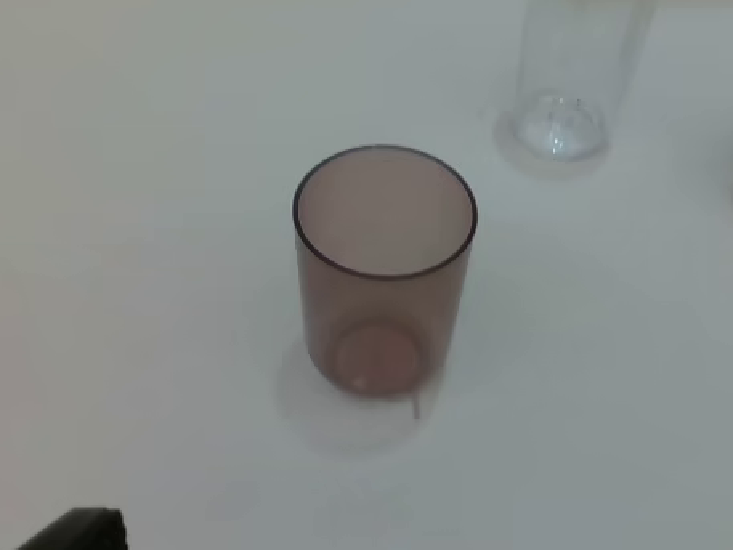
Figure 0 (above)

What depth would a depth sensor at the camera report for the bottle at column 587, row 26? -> 0.446 m.
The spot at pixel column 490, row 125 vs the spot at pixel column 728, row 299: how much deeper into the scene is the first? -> 0.075 m.
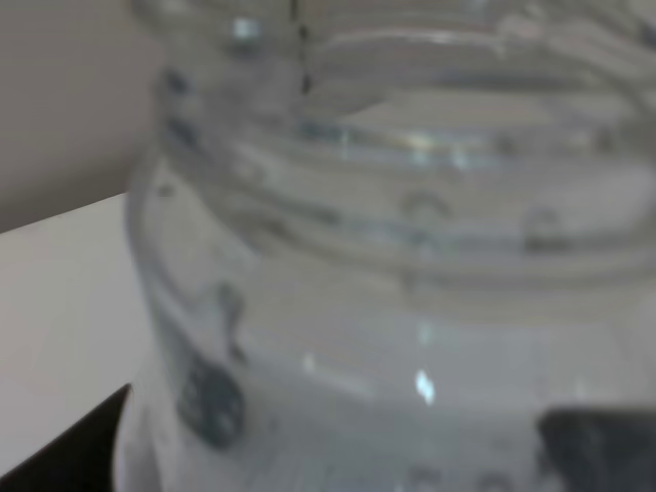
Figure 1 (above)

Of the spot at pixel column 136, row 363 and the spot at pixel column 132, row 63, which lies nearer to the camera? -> The spot at pixel column 136, row 363.
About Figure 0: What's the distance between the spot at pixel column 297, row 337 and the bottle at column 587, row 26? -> 0.194 m.
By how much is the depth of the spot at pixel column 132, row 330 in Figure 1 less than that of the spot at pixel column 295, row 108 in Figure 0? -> 0.338 m.
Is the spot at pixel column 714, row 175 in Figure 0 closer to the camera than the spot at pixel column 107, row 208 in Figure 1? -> No.
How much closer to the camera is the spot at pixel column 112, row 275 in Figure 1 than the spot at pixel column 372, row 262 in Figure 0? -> 0.197 m.
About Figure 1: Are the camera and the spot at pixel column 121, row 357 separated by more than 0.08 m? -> Yes.
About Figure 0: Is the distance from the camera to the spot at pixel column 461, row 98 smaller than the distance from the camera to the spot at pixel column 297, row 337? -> No.
